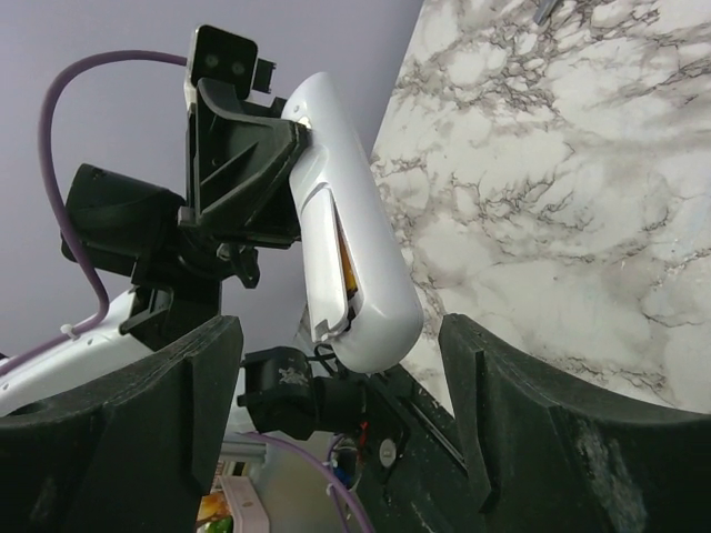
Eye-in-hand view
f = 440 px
the spot at pixel <136, 41> z-depth: 594 mm.
the spot at pixel <364, 473> z-depth: 492 mm.
the spot at pixel <49, 308> z-depth: 643 mm.
the spot at pixel <163, 215> z-depth: 305 mm.
the spot at pixel <294, 311> z-depth: 785 mm.
